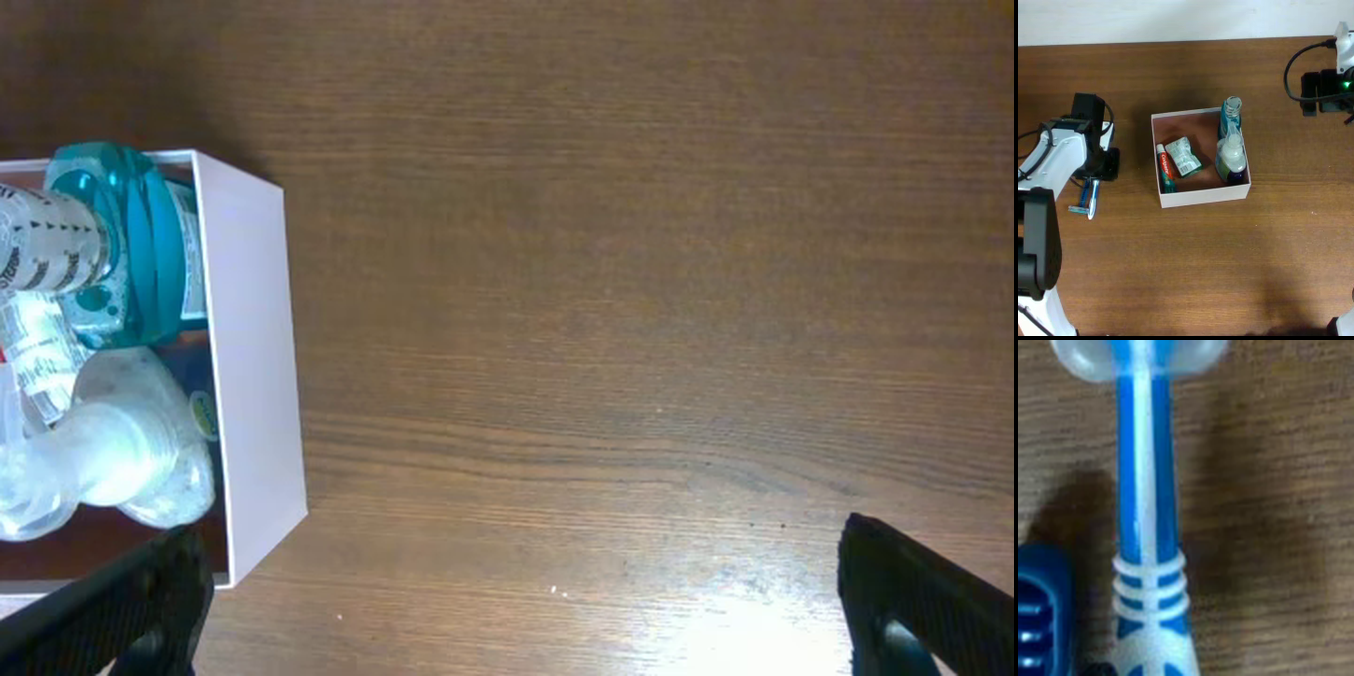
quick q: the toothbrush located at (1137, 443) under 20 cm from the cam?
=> Yes.
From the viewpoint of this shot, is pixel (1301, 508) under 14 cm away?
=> Yes.
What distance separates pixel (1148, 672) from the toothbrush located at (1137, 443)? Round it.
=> 3 cm.
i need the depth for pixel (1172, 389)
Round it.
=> 10 cm.
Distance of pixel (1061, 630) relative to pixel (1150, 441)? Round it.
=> 3 cm.
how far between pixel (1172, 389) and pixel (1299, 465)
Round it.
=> 2 cm.
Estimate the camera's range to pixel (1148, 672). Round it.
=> 10 cm.
